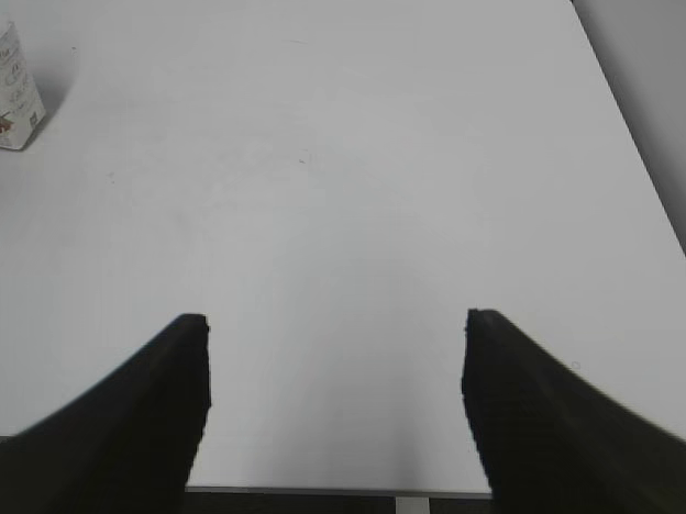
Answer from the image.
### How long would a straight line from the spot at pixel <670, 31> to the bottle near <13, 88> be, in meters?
0.613 meters

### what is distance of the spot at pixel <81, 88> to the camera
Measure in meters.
0.508 meters

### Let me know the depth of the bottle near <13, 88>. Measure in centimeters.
40.9 centimeters

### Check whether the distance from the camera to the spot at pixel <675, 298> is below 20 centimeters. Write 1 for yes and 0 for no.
0

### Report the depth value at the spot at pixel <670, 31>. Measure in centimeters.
55.1 centimeters

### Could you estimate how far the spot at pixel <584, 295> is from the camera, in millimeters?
423 millimeters

